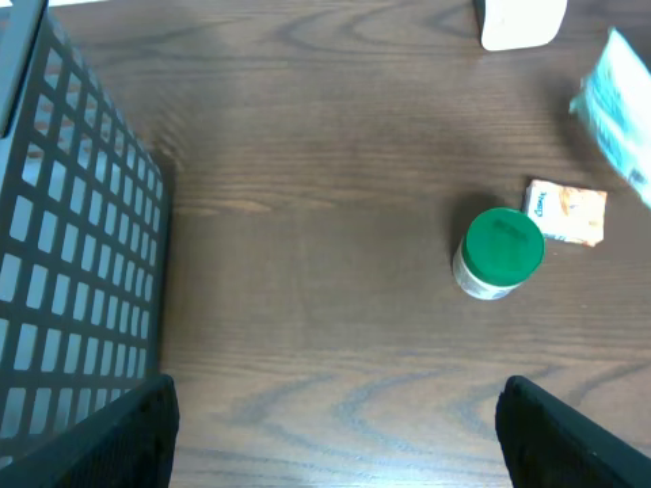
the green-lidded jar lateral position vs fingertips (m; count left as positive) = -0.140
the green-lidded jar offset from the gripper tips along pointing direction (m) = 0.258
